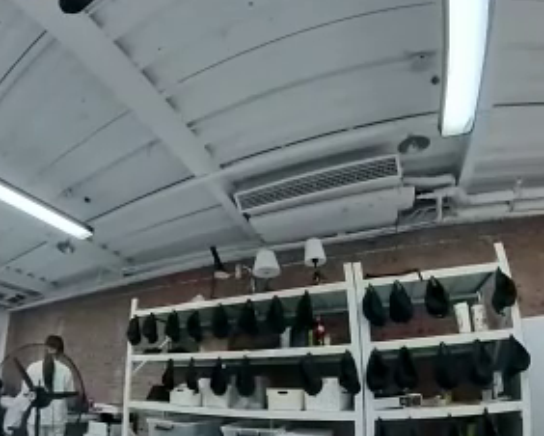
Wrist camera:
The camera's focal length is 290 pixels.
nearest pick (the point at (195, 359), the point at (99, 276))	the point at (195, 359)
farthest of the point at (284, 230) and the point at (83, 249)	the point at (83, 249)
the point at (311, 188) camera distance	8.2 feet
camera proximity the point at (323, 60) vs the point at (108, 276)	the point at (323, 60)
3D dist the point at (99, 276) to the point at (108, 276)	0.8 feet
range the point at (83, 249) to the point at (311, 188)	10.4 feet
